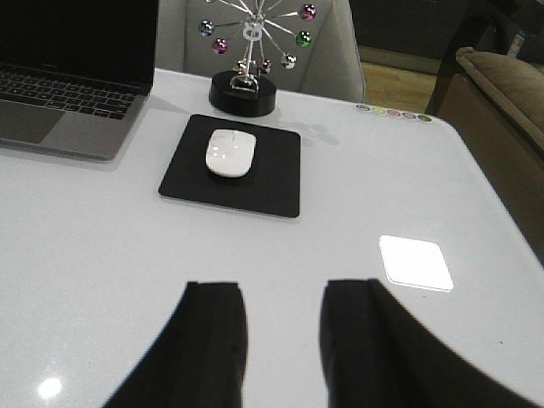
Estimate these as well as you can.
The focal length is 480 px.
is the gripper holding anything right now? No, the gripper is open and empty.
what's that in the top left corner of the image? an open laptop
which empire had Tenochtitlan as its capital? Tenochtitlan was the capital of the Aztec Empire.
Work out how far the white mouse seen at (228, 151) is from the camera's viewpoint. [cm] 59.8
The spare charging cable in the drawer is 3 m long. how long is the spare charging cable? 3 m
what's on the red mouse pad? the pad is black; a white mouse is on it
